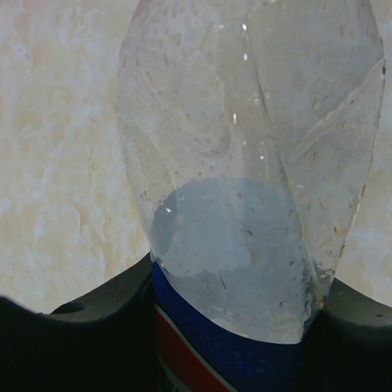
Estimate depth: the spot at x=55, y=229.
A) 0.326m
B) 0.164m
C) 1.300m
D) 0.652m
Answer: A) 0.326m
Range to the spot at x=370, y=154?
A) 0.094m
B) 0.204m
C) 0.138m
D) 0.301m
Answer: B) 0.204m
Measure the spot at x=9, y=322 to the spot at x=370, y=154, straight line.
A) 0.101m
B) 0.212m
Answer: B) 0.212m
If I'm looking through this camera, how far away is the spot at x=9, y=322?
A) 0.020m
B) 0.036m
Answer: B) 0.036m
